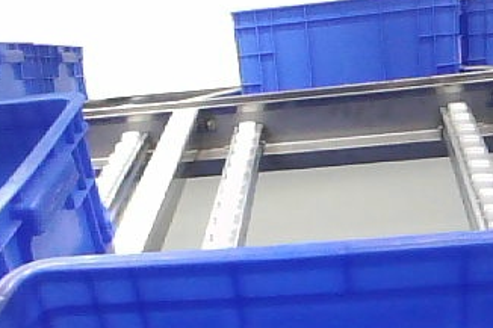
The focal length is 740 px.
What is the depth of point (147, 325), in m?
0.47
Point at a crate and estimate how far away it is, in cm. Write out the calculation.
Pixel: (399, 35)
Opposite edges: (238, 54), (458, 29)
Size in the image = √((458 - 238)² + (54 - 29)²) = 221 px
True size ≈ 39.2 cm
Depth = focal length × true size / size in the image = 740 × 39.2 / 221 = 131.3 cm
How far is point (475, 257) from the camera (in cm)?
43.1
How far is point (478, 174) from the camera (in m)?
0.82
